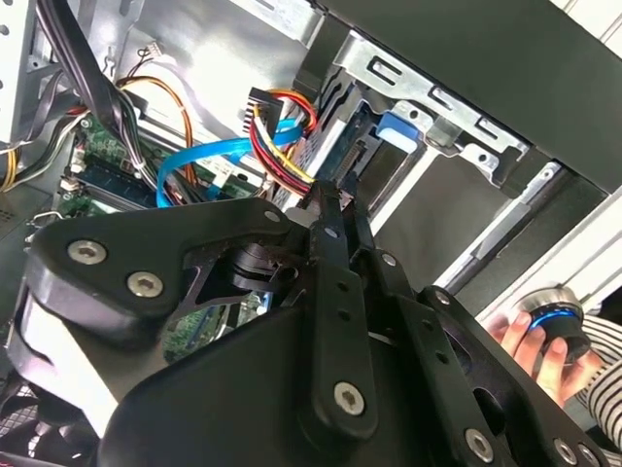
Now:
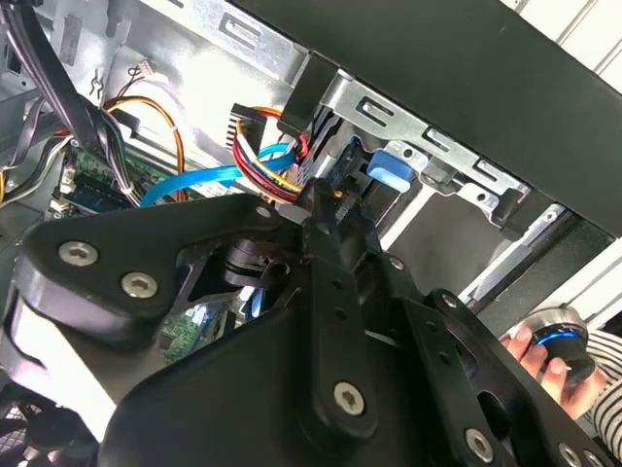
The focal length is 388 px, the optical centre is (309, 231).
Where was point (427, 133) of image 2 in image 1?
[432, 92]
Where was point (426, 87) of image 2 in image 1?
[432, 45]
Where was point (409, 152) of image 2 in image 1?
[415, 113]
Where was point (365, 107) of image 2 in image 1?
[376, 66]
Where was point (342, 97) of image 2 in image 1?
[354, 57]
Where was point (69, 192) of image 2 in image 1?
[80, 171]
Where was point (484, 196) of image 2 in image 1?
[485, 156]
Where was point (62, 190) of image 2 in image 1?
[73, 169]
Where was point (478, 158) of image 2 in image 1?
[480, 116]
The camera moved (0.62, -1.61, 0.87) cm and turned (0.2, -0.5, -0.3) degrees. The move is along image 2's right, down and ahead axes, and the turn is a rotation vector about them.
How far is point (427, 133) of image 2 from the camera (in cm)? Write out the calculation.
Match in image 1: (432, 92)
Lens distortion: small
Corrected for the turn = (432, 92) rotated by (-0.2, 0.5, 0.3) degrees = (436, 94)
Shift in y = 94 − 133 = -39 px
Pixels from centre = 94 − 231 = -137 px
Depth = (focal length × move down − pixels from centre × move ahead) ÷ shift = (388 × (-1.61) − (-137) × 0.87) ÷ (-39) = (-624.68 − (-119.19)) ÷ (-39) = -505.49 ÷ (-39) = 13.0 cm
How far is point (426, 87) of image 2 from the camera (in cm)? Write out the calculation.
Match in image 1: (432, 45)
Lens distortion: small
Corrected for the turn = (432, 45) rotated by (-0.2, 0.5, 0.3) degrees = (436, 47)
Shift in y = 47 − 87 = -40 px
Pixels from centre = 47 − 231 = -184 px
Depth = (focal length × move down − pixels from centre × move ahead) ÷ shift = (388 × (-1.61) − (-184) × 0.87) ÷ (-40) = (-624.68 − (-160.08)) ÷ (-40) = -464.6 ÷ (-40) = 11.6 cm
